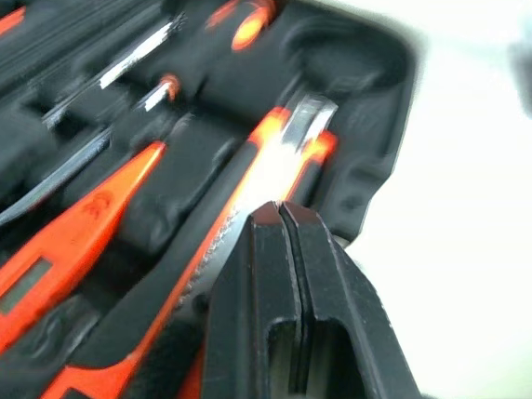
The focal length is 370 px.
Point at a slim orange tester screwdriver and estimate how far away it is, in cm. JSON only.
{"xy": [55, 269], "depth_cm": 9.9}
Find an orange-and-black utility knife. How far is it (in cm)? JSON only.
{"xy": [249, 171], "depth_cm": 12.3}
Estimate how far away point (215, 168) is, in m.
0.129
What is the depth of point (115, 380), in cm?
7.7
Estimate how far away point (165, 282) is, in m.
0.092
